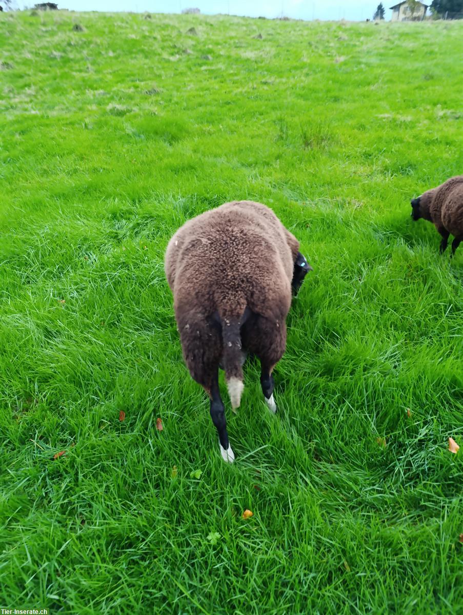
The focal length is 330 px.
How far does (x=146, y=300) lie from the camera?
371cm

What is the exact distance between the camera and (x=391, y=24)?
23.1 metres

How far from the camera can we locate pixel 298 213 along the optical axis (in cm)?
483

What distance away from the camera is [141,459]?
2.30 meters

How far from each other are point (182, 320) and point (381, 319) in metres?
2.08

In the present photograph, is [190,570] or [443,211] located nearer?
[190,570]

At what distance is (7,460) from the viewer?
2430 millimetres

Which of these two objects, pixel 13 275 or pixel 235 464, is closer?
pixel 235 464

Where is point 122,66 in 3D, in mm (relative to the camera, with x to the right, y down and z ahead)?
(-4297, -9472, 13156)

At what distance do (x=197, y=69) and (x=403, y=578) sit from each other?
1537 cm

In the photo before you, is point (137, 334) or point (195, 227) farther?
point (137, 334)

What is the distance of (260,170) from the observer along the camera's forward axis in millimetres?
6129

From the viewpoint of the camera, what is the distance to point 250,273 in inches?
82.7

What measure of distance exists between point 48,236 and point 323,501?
4.69m

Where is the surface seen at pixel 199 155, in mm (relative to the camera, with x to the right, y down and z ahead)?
(-641, -3016, 6633)

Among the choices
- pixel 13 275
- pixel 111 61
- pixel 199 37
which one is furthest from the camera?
pixel 199 37

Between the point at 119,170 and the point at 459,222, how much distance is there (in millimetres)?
5610

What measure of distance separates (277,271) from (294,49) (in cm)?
1668

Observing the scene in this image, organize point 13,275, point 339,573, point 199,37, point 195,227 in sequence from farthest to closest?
1. point 199,37
2. point 13,275
3. point 195,227
4. point 339,573

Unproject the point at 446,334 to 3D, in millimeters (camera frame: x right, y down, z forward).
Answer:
(1909, 244, 2971)

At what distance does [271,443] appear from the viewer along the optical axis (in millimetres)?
2373

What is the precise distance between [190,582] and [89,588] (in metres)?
0.53

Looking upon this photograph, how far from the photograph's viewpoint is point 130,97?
10.4 meters
